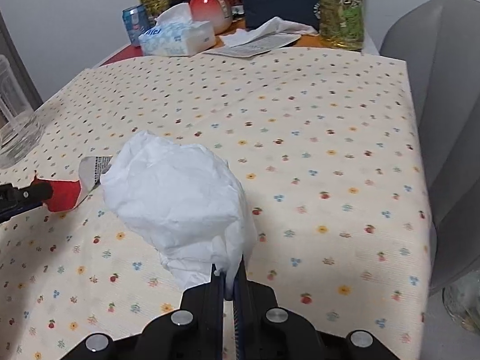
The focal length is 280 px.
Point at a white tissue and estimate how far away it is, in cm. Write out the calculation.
Position in the image: (177, 195)
Endpoints: (150, 243), (230, 172)
Size in the image = sqrt((230 - 150)**2 + (243 - 172)**2) = 107 px
Real size ~ 4.8 cm
Depth = focal length * real size / size in the image = 280 * 4.8 / 107 = 12.6 cm
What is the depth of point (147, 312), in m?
0.174
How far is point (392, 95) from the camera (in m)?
0.301
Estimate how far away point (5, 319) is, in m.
0.178
